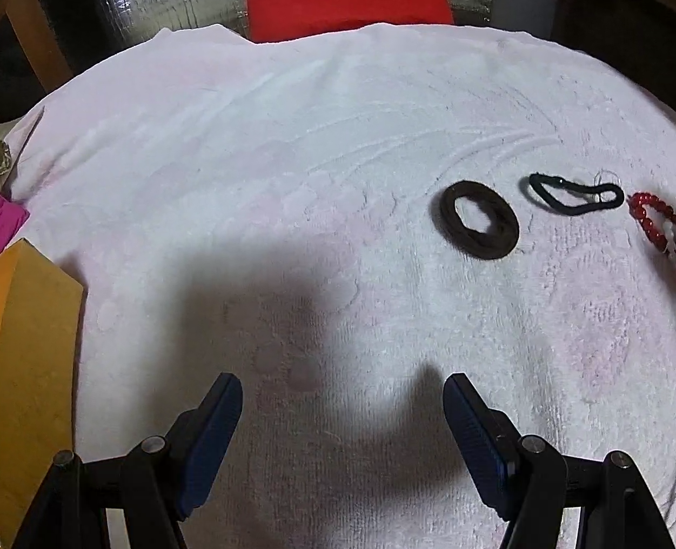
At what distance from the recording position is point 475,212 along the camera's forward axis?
6.77 inches

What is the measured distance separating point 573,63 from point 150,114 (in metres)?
0.59

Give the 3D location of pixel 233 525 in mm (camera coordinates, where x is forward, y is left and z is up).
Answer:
(106, 45, -106)

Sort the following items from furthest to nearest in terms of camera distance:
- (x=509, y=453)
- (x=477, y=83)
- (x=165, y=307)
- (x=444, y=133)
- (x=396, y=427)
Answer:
(x=477, y=83), (x=444, y=133), (x=165, y=307), (x=396, y=427), (x=509, y=453)

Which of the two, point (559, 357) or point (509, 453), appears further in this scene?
point (559, 357)

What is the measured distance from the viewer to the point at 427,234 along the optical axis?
16.8 cm

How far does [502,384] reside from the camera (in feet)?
0.40

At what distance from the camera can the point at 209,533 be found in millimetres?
104

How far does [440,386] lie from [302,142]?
188 mm

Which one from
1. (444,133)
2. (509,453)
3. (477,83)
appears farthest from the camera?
(477,83)

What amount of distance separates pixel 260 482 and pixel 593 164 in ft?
0.97

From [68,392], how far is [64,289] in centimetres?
6.6

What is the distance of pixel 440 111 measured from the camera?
0.775ft

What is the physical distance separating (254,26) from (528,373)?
68.7 cm

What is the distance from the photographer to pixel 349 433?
0.403 ft

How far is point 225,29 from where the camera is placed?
408 mm

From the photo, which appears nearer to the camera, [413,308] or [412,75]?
[413,308]

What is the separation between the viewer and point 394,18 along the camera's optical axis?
1.581 feet

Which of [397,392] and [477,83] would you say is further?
[477,83]

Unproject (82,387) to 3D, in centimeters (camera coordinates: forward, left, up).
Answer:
(15.0, 15.7, -6.7)

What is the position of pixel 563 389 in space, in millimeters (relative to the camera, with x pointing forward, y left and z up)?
(115, -100, -49)

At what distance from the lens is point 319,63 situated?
12.85 inches

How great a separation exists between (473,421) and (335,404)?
2.47 inches
